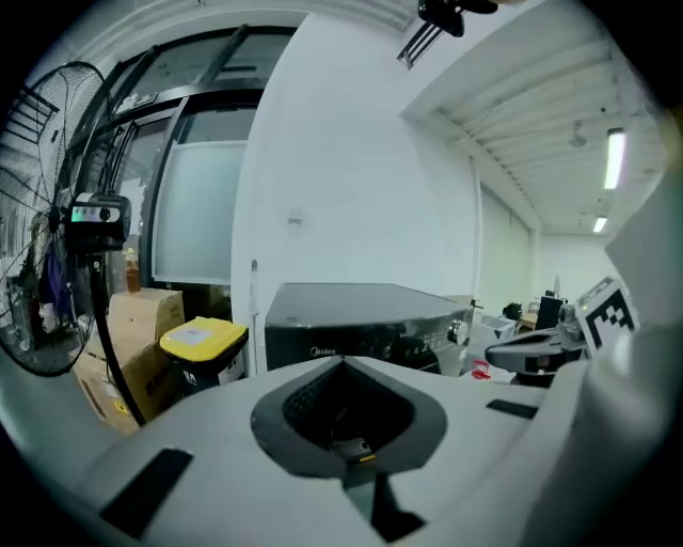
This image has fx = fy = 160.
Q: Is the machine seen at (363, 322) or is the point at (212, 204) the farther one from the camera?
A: point at (212, 204)
